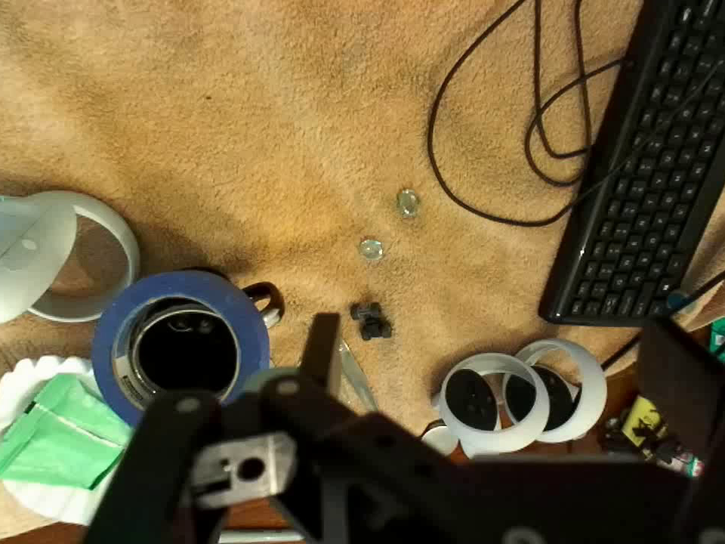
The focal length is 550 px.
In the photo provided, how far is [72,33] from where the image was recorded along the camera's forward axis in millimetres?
357

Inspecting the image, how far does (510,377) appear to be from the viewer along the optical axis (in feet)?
1.63

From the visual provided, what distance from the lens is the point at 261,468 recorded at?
114 millimetres

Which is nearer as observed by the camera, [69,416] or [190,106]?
[190,106]

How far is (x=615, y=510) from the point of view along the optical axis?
0.08 meters

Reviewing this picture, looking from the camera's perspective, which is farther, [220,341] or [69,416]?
[69,416]

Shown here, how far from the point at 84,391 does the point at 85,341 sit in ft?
0.12

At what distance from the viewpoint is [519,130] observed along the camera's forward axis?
43.8cm

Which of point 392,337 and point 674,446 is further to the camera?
point 674,446

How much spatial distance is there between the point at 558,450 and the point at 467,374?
190mm

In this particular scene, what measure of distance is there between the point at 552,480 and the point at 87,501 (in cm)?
48.5

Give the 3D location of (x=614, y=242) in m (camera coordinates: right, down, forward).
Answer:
(0.219, -0.025, 0.475)

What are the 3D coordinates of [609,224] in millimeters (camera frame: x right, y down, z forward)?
(210, -41, 465)

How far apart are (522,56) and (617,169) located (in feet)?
0.39

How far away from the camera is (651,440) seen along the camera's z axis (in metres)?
0.59

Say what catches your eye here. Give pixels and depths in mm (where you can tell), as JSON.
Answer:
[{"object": "similar slim handle", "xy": [358, 377], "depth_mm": 499}, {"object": "keyboard", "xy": [673, 159], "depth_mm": 455}, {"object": "blue tape ring", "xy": [251, 317]}, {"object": "green packet", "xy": [65, 435], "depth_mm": 429}]

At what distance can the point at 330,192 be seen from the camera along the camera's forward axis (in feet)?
1.40

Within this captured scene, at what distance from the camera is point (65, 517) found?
1.509 feet
